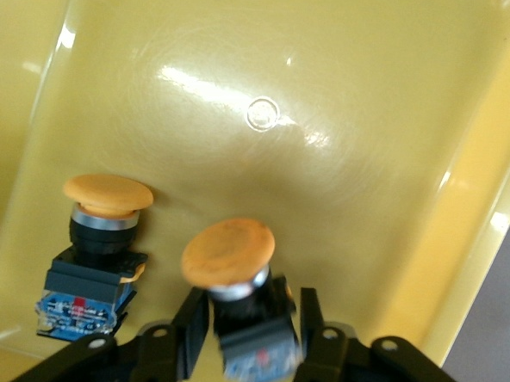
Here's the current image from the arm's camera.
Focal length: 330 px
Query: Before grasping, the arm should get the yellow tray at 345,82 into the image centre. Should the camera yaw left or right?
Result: right
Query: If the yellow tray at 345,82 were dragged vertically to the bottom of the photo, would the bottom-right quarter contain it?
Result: yes
